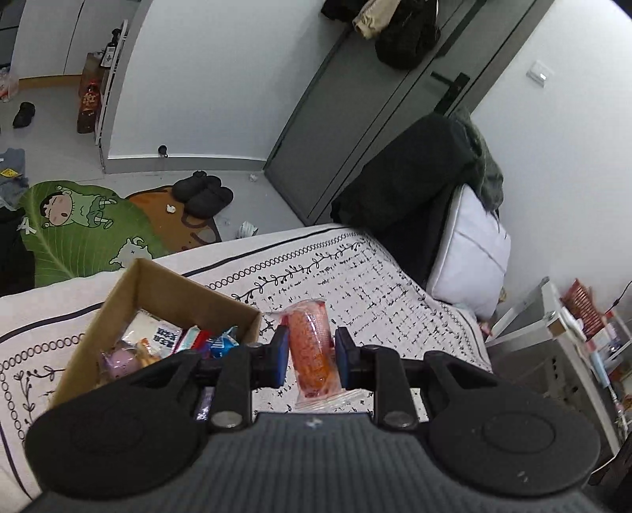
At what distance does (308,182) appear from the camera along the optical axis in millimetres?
1430

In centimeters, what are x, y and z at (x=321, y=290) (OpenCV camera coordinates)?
(1.3, 4.5, 49.3)

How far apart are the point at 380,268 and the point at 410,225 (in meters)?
0.12

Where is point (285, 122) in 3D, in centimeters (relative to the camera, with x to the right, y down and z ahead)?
(-14.9, -75.3, 143.9)

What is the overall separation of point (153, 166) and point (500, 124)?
1.41 meters

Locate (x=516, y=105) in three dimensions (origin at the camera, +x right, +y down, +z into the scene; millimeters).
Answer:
(714, -556, 735)

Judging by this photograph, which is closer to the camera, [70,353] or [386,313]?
[70,353]

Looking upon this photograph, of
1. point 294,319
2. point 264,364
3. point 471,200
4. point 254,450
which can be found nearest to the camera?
point 254,450

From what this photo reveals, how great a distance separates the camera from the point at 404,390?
0.07 metres

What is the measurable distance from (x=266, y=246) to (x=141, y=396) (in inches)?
17.28

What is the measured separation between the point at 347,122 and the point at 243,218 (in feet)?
2.12

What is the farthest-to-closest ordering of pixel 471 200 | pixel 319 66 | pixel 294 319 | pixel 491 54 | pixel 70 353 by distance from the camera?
pixel 319 66 → pixel 491 54 → pixel 471 200 → pixel 70 353 → pixel 294 319

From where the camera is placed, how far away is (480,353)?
588mm

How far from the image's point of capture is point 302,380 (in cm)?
13.8

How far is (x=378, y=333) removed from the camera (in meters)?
0.49

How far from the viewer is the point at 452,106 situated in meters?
0.90

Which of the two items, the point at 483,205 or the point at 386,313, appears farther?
the point at 483,205

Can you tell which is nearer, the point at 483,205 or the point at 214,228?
the point at 483,205

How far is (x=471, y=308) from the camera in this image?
0.68m

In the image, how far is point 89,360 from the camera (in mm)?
192

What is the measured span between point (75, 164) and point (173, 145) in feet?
1.57

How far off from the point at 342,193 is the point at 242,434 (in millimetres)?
652

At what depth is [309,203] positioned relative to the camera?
144.6cm
